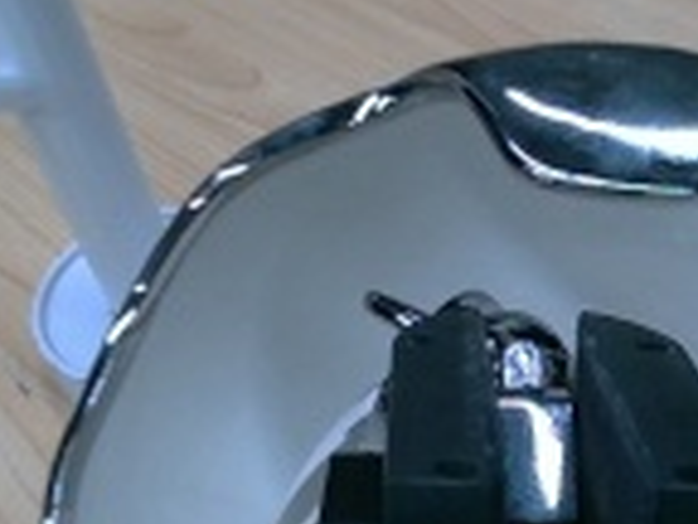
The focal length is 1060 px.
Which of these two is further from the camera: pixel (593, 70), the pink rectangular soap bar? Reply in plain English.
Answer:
I can't spot any pink rectangular soap bar.
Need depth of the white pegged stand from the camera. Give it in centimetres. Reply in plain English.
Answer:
Roughly 20.3 cm.
